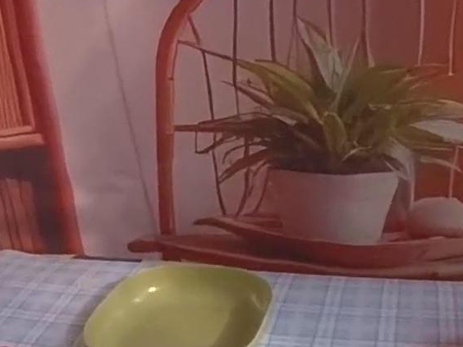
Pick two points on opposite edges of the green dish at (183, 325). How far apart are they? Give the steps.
Actual size ≈ 14.5 cm
Edges: (90, 315), (260, 331)
Size in pixels = √((260 − 90)² + (331 − 315)²) = 171 px
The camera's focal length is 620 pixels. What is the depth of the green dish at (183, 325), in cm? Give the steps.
Depth = focal length × actual size / size in pixels = 620 × 14.5 / 171 = 52.6 cm
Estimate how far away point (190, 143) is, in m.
0.68
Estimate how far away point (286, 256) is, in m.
0.72
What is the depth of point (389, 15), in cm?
57.5
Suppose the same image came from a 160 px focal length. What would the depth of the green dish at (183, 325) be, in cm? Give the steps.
Depth = focal length × actual size / size in pixels = 160 × 14.5 / 171 = 13.6 cm
